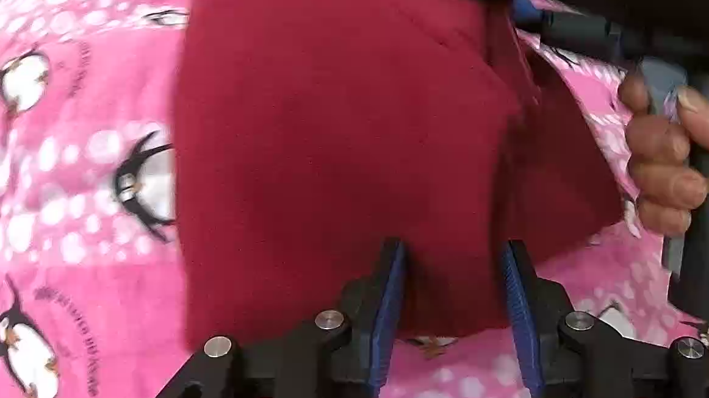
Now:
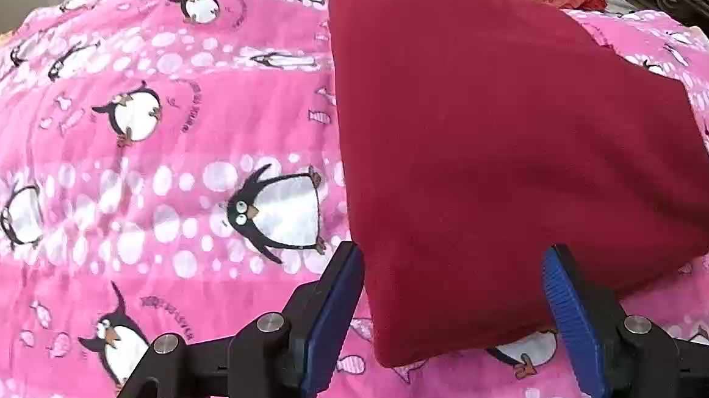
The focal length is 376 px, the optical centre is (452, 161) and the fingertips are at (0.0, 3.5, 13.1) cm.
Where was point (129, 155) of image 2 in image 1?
[17, 128]
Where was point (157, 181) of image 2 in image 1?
[43, 155]
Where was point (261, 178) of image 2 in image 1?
[146, 148]
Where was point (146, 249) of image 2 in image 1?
[35, 234]
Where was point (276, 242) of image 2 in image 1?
[162, 219]
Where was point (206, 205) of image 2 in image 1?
[91, 179]
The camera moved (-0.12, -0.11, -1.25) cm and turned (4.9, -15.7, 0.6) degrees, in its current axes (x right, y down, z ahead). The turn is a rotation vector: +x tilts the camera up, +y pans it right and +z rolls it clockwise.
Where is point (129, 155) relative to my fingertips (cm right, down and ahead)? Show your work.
Match in image 1: (17, 128)
Lens distortion: too large to triangulate
Depth ≈ 14.7 cm
Right of the camera ≈ -17.4 cm
Down from the camera ≈ -0.3 cm
From the fingertips = (right, down, depth) − fingertips = (-17.4, -0.3, 14.7) − (0.0, 3.5, 13.1) = (-17.4, -3.8, 1.6) cm
Between the fingers? no
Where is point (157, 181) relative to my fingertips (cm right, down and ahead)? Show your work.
Match in image 1: (43, 155)
Lens distortion: too large to triangulate
Depth ≈ 15.2 cm
Right of the camera ≈ -15.4 cm
Down from the camera ≈ 1.0 cm
From the fingertips = (right, down, depth) − fingertips = (-15.4, 1.0, 15.2) − (0.0, 3.5, 13.1) = (-15.4, -2.5, 2.1) cm
Between the fingers? no
